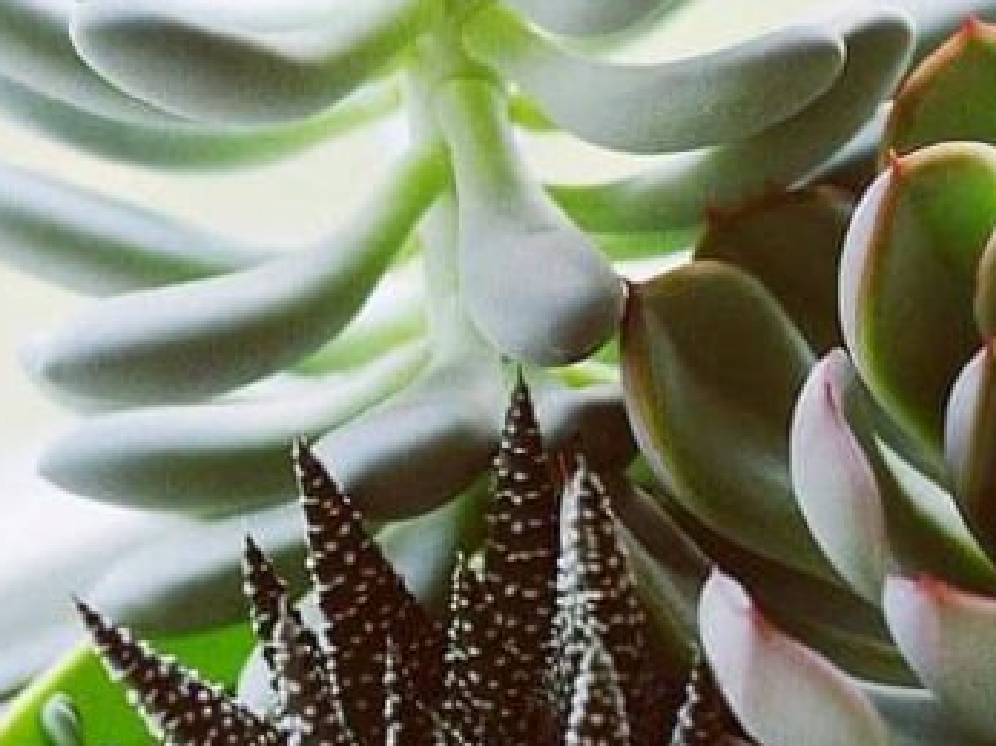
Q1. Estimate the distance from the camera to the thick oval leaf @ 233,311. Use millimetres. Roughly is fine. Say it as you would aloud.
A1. four hundred ninety-four millimetres

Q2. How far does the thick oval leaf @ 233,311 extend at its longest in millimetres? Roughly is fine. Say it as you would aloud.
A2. thirty-nine millimetres

